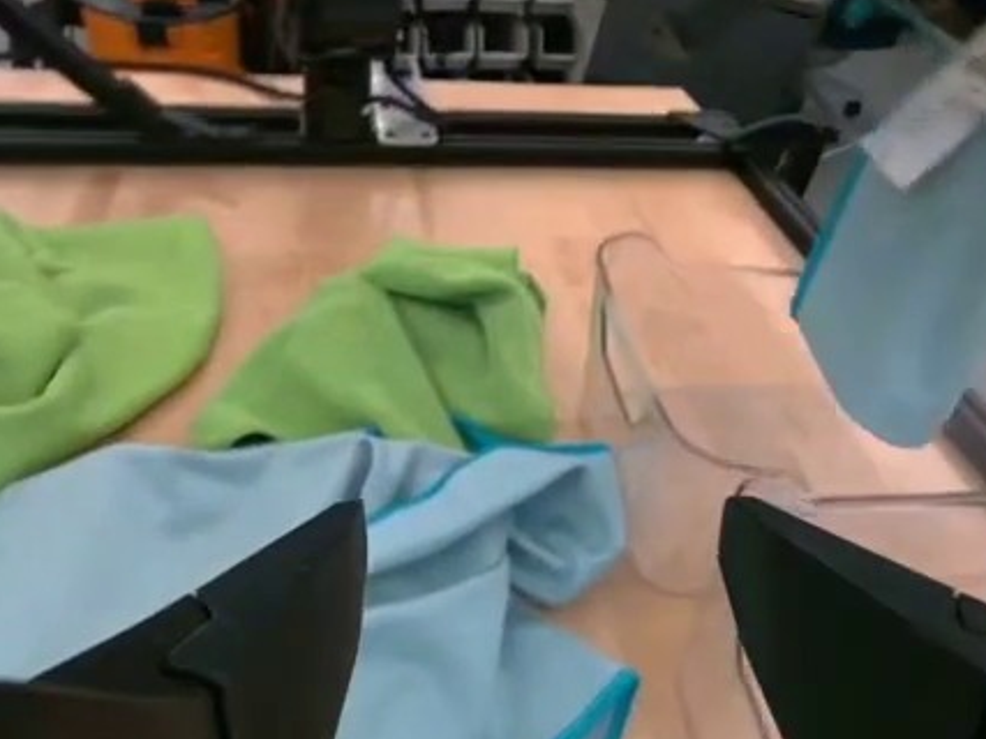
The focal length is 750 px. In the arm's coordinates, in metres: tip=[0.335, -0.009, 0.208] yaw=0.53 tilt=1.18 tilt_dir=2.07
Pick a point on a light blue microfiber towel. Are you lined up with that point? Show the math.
Light blue microfiber towel: pixel (490, 705)
Where the gripper would land if lowered vertically: below the picture
Gap right in the picture ≈ 0.013 m
Gap up in the picture ≈ 0.069 m
Picture right, in the arm's axes = (cos(yaw), sin(yaw)) = (cos(0.53), sin(0.53)) = (0.863, 0.506)
Picture up, in the arm's axes = (-sin(yaw), cos(yaw)) = (-0.506, 0.863)
Move = gap right · picture right + gap up · picture up = 0.013 · (0.863, 0.506) + 0.069 · (-0.506, 0.863) = (-0.024, 0.066) m
Target = tip + move = (0.335, -0.009) + (-0.024, 0.066) = (0.311, 0.057) m
Distance to move = √((-0.024)² + 0.066²) = 0.070 m
Lined up (within 0.02 m)? 0.070 ≥ 0.02, so no
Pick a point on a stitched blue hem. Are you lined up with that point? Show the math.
Stitched blue hem: pixel (608, 710)
Where the gripper would land if lowered vertically: below the picture
Gap right in the picture ≈ 0.062 m
Gap up in the picture ≈ 0.073 m
Picture right, in the arm's axes = (cos(yaw), sin(yaw)) = (cos(0.53), sin(0.53)) = (0.863, 0.506)
Picture up, in the arm's axes = (-sin(yaw), cos(yaw)) = (-0.506, 0.863)
Move = gap right · picture right + gap up · picture up = 0.062 · (0.863, 0.506) + 0.073 · (-0.506, 0.863) = (0.017, 0.094) m
Target = tip + move = (0.335, -0.009) + (0.017, 0.094) = (0.352, 0.085) m
Distance to move = √(0.017² + 0.094²) = 0.096 m
Lined up (within 0.02 m)? 0.096 ≥ 0.02, so no
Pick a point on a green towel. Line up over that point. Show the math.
Green towel: pixel (12, 347)
Where the gripper would land if lowered vertically: below the picture
Gap right in the picture ≈ -0.231 m
Gap up in the picture ≈ 0.226 m
Picture right, in the arm's axes = (cos(yaw), sin(yaw)) = (cos(0.53), sin(0.53)) = (0.863, 0.506)
Picture up, in the arm's axes = (-sin(yaw), cos(yaw)) = (-0.506, 0.863)
Move = gap right · picture right + gap up · picture up = -0.231 · (0.863, 0.506) + 0.226 · (-0.506, 0.863) = (-0.314, 0.078) m
Target = tip + move = (0.335, -0.009) + (-0.314, 0.078) = (0.021, 0.069) m
Distance to move = √((-0.314)² + 0.078²) = 0.324 m
Already lined up (within 0.02 m)? 0.324 ≥ 0.02, so no
